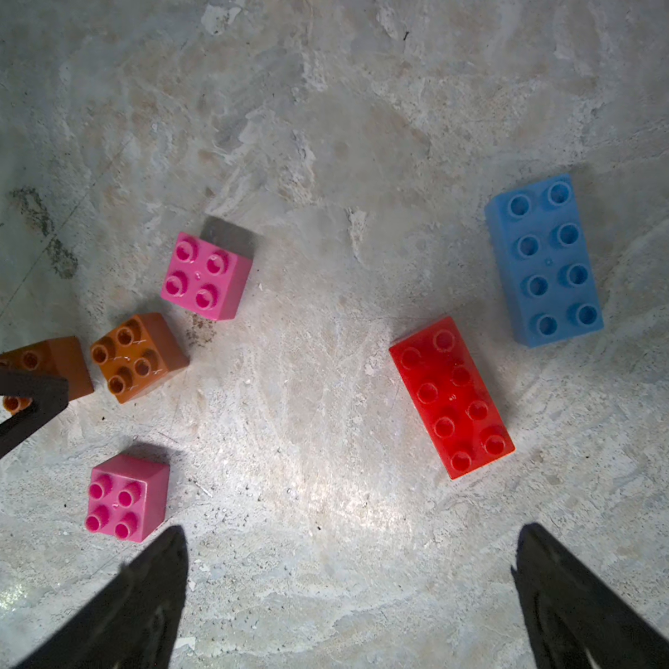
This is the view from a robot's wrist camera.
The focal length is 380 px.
Operator check: the light blue brick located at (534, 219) left or right of TCP? Answer: Right.
How far in front of the end effector tip, along its axis, is the light blue brick? Answer: 0.097 meters.
